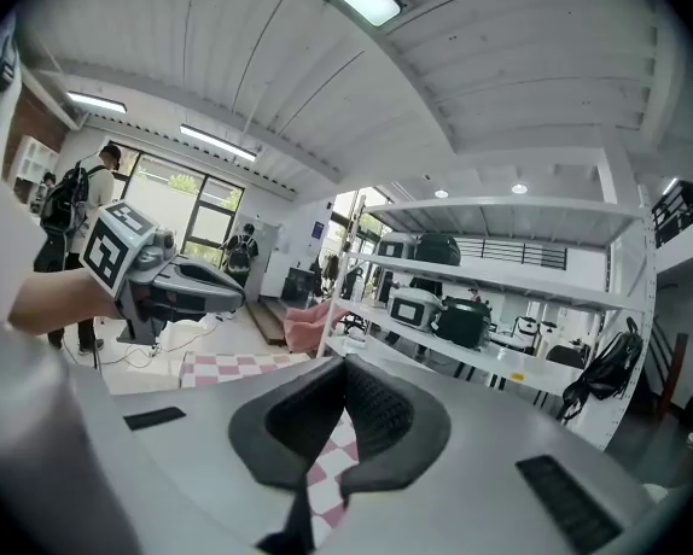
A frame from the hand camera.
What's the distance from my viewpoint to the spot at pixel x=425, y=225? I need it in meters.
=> About 1.53 m from the camera.
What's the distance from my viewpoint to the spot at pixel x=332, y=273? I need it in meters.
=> About 5.54 m from the camera.
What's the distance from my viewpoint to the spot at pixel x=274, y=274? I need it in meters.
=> About 4.14 m from the camera.
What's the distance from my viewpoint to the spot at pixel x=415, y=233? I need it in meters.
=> About 1.80 m from the camera.
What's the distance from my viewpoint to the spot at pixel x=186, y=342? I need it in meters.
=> About 1.71 m from the camera.
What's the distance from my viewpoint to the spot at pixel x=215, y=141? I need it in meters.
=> About 1.77 m from the camera.
